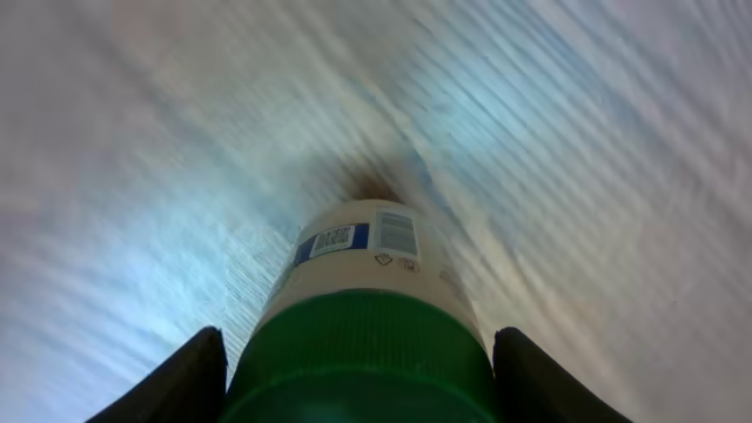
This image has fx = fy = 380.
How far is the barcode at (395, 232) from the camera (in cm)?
11.9
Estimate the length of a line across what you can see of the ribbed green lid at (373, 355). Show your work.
Real size ≈ 5.1 cm
Opposite edges: (242, 356), (485, 355)
Size in pixels = sqrt((485 - 242)^2 + (356 - 355)^2) = 243 px
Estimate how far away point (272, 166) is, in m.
0.180
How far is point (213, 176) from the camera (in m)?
0.182
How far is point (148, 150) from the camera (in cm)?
17.8
